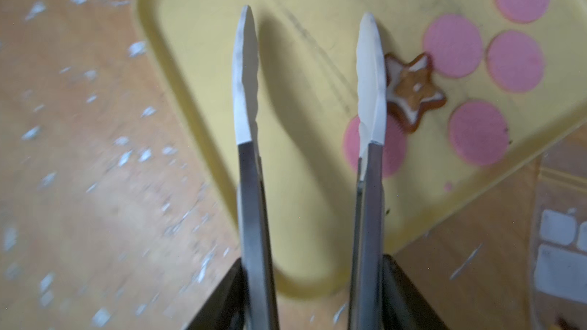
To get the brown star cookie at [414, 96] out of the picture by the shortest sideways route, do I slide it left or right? Right
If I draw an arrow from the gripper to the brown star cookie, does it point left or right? Right
